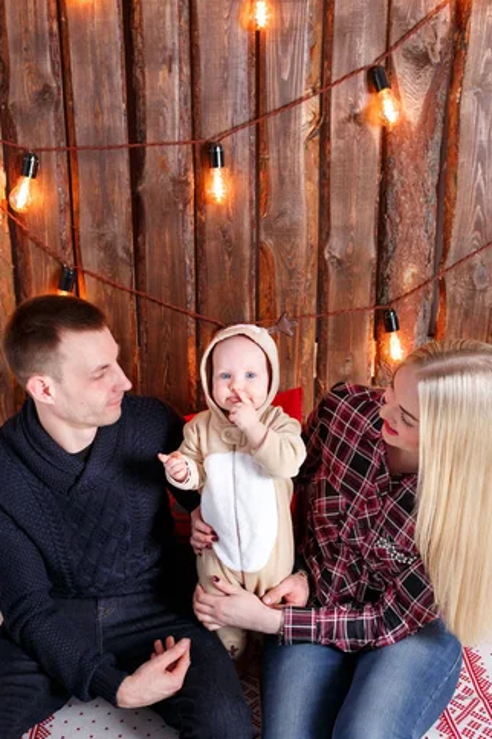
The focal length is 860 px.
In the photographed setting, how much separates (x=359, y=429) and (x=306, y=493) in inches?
9.5

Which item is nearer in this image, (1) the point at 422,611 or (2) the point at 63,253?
(1) the point at 422,611

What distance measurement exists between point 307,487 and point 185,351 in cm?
86

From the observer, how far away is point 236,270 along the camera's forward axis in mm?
2762

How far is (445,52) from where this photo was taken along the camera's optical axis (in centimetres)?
264

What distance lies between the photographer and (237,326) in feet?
6.14

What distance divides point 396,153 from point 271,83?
45 cm

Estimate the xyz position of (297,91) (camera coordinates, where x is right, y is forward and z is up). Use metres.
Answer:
(0.15, 2.62, 0.84)

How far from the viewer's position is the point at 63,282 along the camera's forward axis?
2.68m

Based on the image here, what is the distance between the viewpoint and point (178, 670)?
1.83m

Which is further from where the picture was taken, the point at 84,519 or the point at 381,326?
the point at 381,326

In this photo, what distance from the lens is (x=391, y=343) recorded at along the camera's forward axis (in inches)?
111

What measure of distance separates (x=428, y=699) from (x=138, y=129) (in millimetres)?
1803

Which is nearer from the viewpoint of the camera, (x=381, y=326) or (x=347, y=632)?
(x=347, y=632)

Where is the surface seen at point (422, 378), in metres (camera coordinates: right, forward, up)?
(0.37, 1.79, -0.02)

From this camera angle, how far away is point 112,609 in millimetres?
2031

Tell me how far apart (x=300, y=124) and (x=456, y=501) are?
1.36 metres

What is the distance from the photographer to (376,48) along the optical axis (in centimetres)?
261

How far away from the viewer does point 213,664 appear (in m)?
1.89

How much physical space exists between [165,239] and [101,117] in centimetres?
41

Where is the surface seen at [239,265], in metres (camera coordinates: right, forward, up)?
(-0.02, 2.76, 0.33)
